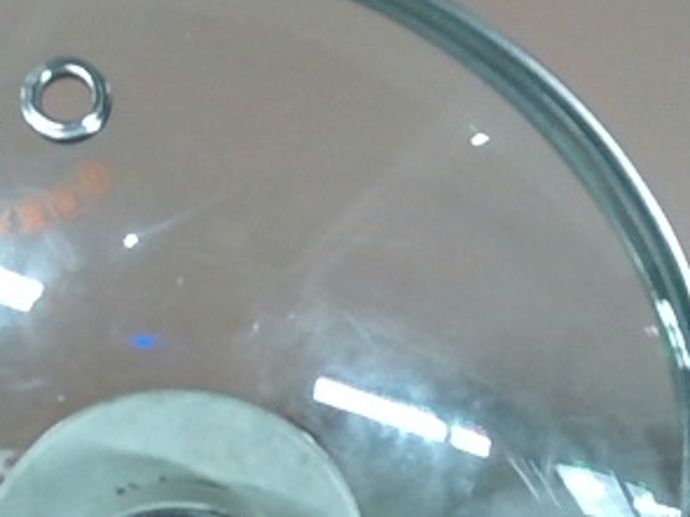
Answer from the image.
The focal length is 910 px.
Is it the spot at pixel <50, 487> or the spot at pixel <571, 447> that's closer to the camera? the spot at pixel <50, 487>
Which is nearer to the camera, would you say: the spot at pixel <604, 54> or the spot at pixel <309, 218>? the spot at pixel <309, 218>
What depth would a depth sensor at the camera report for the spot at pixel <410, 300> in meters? 0.212 meters
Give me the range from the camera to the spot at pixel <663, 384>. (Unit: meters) 0.216 meters
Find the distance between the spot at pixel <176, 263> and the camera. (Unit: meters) 0.198 meters
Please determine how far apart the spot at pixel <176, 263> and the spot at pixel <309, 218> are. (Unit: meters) 0.032 meters
